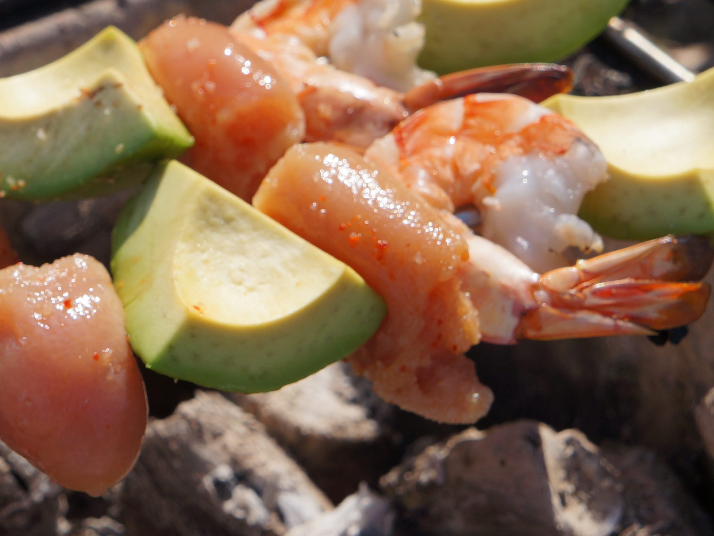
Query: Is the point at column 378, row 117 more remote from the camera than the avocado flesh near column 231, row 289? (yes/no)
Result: Yes.
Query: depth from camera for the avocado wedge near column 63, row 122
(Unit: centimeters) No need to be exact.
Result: 29 cm.
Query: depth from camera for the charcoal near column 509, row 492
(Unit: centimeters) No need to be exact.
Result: 31 cm.
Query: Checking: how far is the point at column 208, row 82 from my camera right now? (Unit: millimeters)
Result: 292 mm.
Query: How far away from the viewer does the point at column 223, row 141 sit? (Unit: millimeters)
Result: 291 mm.
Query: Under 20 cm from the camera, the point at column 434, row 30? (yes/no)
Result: No.
